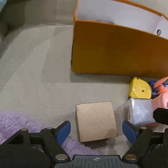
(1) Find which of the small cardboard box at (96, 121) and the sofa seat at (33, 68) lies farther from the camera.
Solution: the sofa seat
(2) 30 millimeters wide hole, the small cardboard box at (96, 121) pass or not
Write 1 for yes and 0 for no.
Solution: 0
